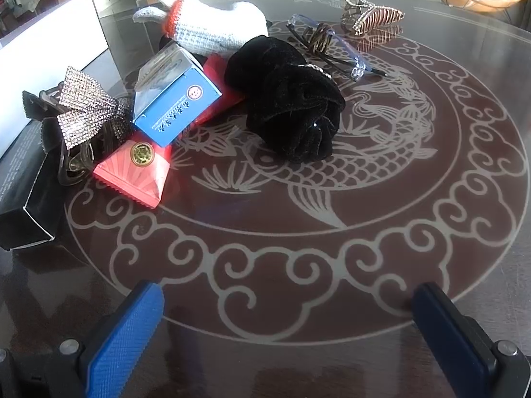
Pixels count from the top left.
- Ignore everything else; how wide is the black velvet cloth at x=295, y=103?
- Roughly 4.8 cm.
- How far does the camera sit from the black velvet cloth at x=295, y=103?
- Roughly 14.2 cm.
- If I'm looking through this camera, how far away is the red packet at x=137, y=168?
- Roughly 14.9 cm.
